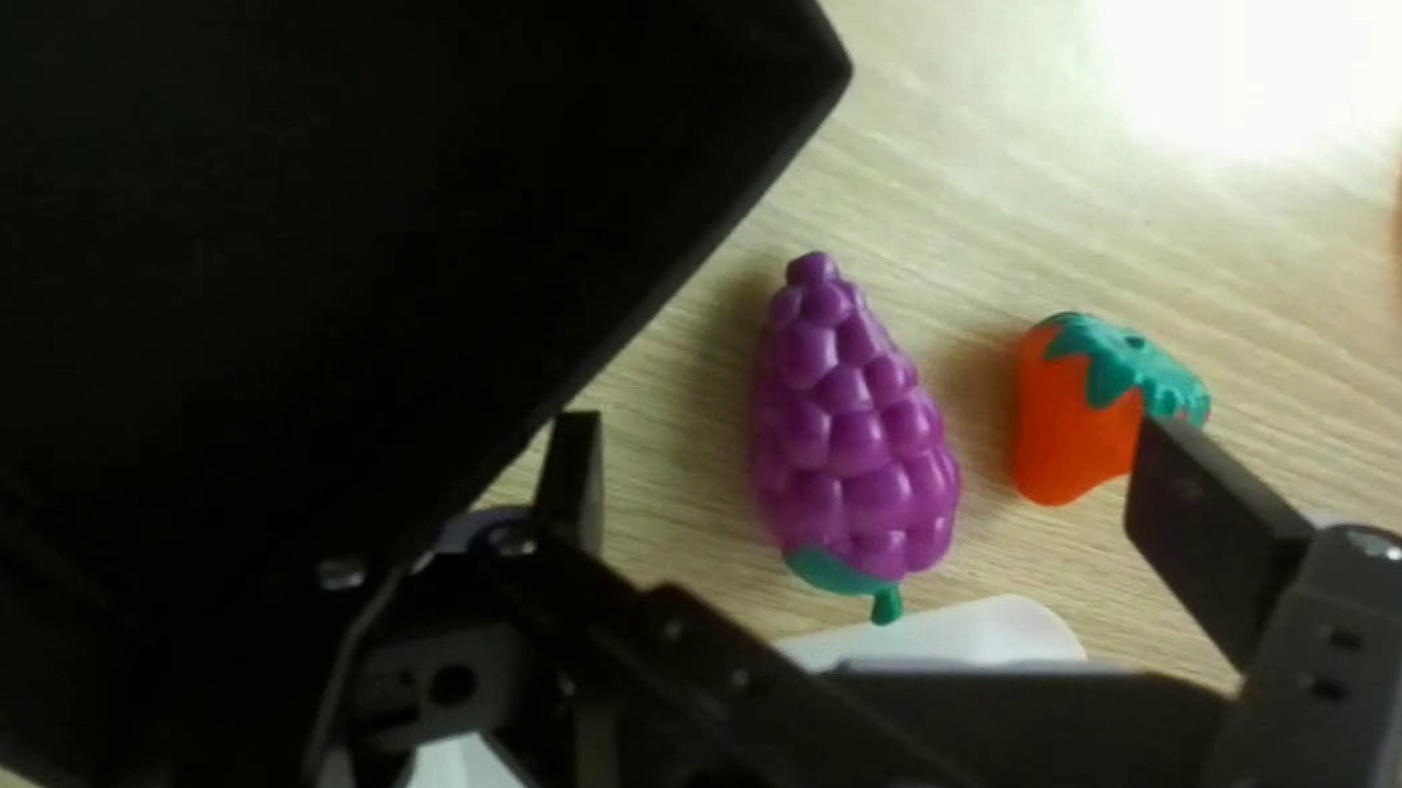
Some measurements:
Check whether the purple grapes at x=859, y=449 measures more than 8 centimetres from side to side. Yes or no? No.
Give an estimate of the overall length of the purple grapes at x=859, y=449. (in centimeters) It measures roughly 6.5 centimetres.
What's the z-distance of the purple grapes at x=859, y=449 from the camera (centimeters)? I'd say 20.5 centimetres.
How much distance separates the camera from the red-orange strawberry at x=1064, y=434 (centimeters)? 23.7 centimetres from the camera.
